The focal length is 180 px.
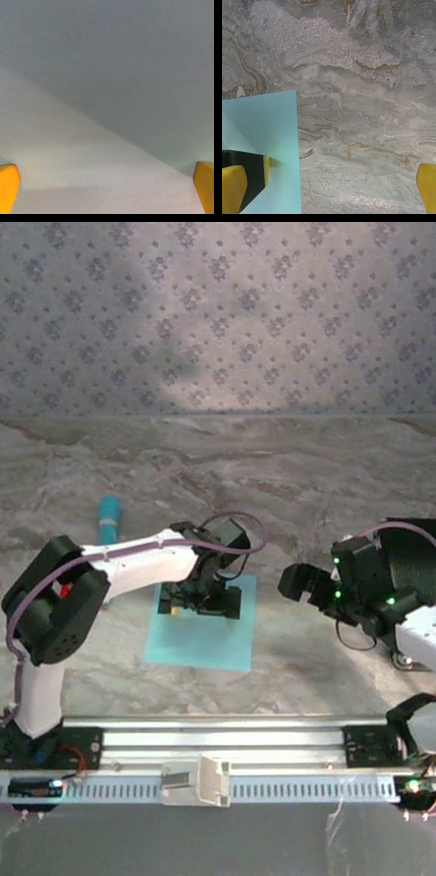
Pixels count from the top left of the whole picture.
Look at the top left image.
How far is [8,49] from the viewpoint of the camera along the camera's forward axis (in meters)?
0.07

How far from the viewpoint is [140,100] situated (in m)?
0.08

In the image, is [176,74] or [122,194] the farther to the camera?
[122,194]

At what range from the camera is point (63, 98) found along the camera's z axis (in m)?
0.07

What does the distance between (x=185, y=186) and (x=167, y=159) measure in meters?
0.02

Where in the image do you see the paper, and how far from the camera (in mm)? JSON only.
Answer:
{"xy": [100, 89], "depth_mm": 74}

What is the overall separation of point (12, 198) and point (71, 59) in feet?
0.25

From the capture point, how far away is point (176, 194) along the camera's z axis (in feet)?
0.33

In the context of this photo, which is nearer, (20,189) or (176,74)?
(176,74)

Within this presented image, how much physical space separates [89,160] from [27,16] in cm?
6.9

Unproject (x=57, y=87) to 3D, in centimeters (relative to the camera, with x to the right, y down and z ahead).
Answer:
(-2.1, -0.8, 7.3)

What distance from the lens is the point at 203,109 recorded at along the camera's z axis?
79mm

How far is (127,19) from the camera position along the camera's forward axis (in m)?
0.06

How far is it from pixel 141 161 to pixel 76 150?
33 mm

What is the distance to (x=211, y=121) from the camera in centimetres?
8.1

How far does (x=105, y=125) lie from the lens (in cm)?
8.1

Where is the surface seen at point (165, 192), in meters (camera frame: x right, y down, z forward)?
(0.034, 0.049, 0.101)
